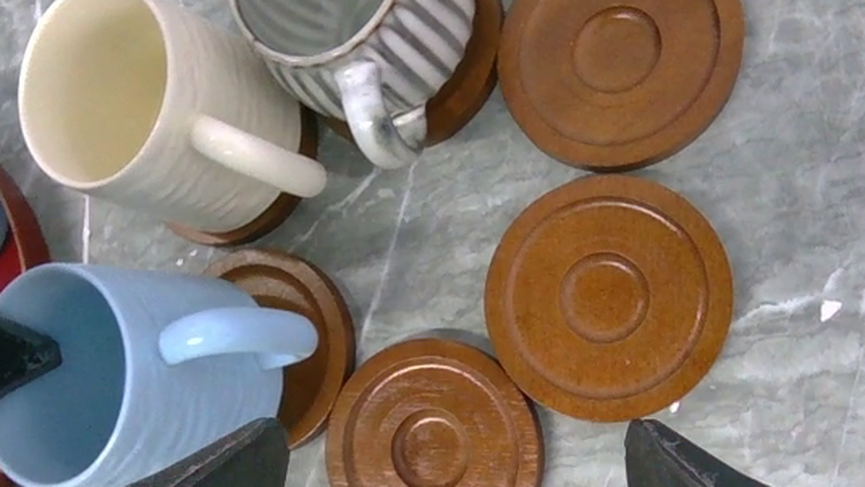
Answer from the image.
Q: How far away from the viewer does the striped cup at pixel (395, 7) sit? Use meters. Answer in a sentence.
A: The depth of the striped cup at pixel (395, 7) is 0.267 m.
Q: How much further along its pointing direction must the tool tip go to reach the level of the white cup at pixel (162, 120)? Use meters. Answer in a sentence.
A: Depth-wise, along the approach, the white cup at pixel (162, 120) lies in front of the fingers by 0.170 m.
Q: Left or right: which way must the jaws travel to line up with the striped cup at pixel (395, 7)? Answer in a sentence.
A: With the gripper as reference, the striped cup at pixel (395, 7) sits to the left.
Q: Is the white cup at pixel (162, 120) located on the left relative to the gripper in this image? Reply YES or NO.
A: YES.
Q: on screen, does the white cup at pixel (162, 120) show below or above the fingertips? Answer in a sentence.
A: The white cup at pixel (162, 120) appears above the fingertips in the picture.
